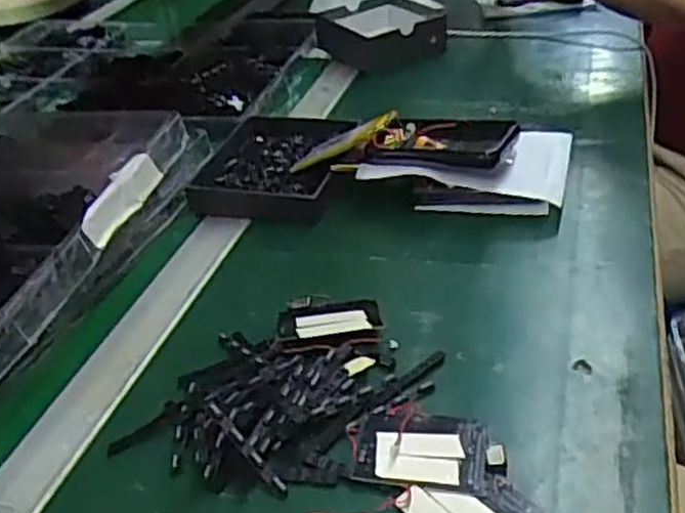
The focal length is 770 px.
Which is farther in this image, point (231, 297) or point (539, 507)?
point (231, 297)

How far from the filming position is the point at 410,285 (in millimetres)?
517

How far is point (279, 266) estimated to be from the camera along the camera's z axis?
0.554m

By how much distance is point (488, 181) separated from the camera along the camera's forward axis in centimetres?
56.6

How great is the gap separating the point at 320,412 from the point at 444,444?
0.221ft

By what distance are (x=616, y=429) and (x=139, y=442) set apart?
0.251m

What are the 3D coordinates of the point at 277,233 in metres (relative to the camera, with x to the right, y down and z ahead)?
(-0.050, -0.017, 0.595)

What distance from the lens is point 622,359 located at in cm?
43.6

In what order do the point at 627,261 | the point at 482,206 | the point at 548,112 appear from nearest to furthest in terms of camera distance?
the point at 627,261
the point at 482,206
the point at 548,112

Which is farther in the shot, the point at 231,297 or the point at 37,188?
the point at 37,188

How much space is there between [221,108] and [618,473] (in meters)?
0.543

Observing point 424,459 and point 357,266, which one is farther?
point 357,266

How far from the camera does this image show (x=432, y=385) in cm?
43.0

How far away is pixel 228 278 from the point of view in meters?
0.544

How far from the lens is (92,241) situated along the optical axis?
515 millimetres

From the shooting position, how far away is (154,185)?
0.584 meters

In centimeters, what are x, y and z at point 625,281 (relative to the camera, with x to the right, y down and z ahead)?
(18.1, 1.6, 49.7)

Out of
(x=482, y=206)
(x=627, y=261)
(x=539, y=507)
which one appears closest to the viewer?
(x=539, y=507)

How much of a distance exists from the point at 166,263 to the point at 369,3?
1.637 feet

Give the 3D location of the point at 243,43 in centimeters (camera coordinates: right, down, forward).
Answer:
(-12.2, -26.2, 94.8)

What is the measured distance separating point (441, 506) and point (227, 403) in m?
0.125

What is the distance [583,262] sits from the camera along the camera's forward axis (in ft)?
1.705

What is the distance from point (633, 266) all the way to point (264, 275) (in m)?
0.249
